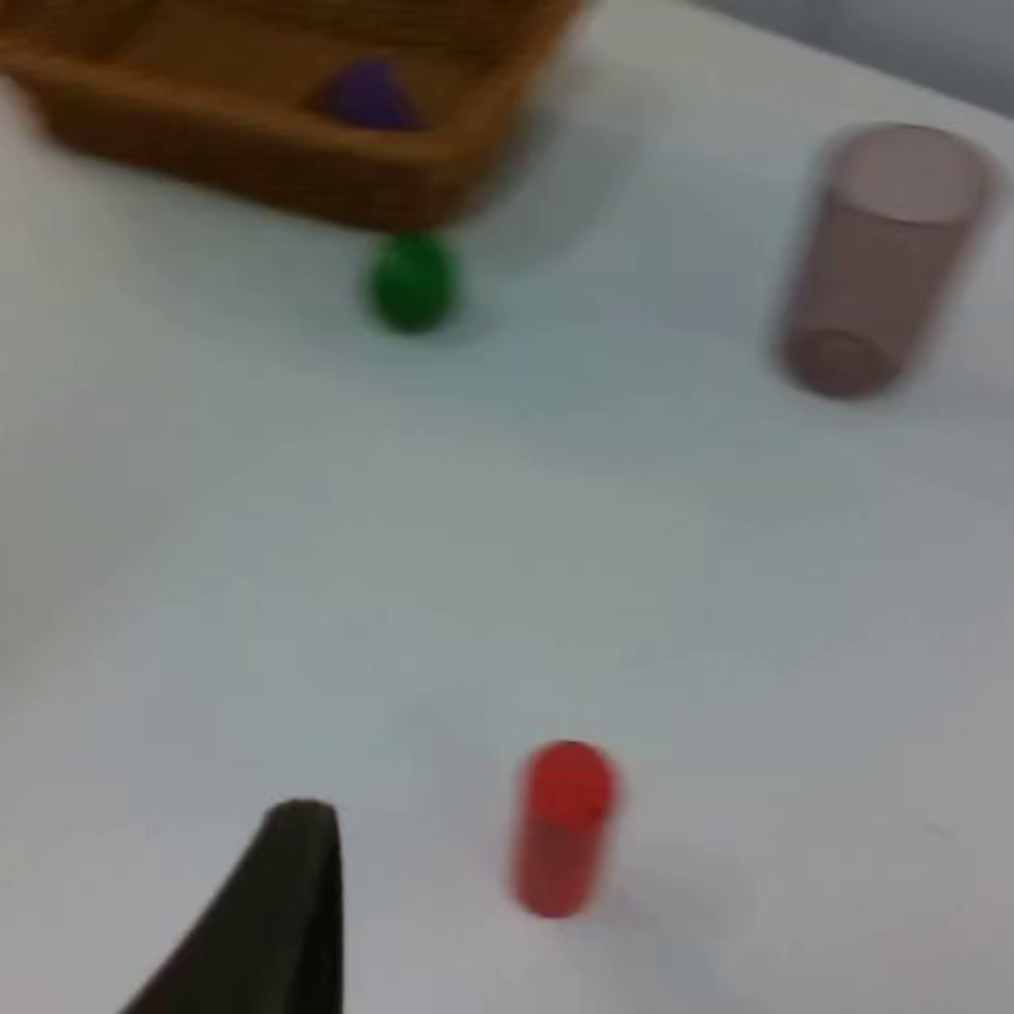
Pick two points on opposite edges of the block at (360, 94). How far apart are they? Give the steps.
Real span ≈ 4.5 cm
Endpoints: (322, 94), (408, 94)
Span in pixels = 408 − 322 = 86 px
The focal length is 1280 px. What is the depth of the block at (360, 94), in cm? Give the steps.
Depth = focal length × real span / span in pixels = 1280 × 4.5 / 86 = 67.0 cm
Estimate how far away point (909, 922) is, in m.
0.41
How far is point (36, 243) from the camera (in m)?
0.64
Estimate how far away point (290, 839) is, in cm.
10.7
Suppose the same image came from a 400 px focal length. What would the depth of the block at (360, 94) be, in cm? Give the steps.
Depth = focal length × real span / span in pixels = 400 × 4.5 / 86 = 20.9 cm
